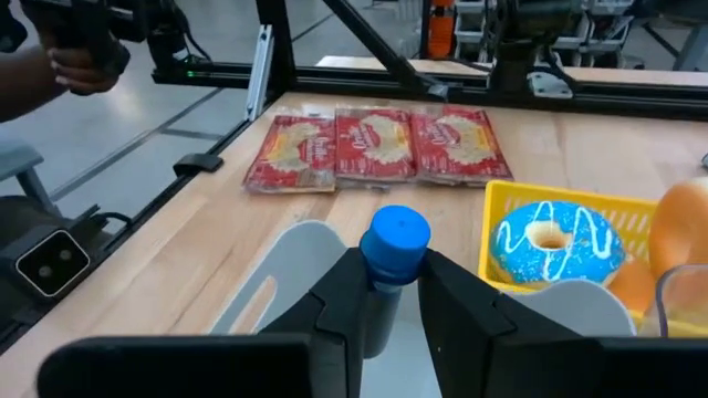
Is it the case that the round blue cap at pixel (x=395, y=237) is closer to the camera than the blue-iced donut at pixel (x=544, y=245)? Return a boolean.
true
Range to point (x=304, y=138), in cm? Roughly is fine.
around 46 cm
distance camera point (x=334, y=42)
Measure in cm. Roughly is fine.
around 329 cm
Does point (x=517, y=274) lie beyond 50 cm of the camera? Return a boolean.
false
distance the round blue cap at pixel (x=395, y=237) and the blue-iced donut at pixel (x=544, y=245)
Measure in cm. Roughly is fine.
around 20 cm
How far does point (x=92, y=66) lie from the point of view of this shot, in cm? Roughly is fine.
around 41 cm
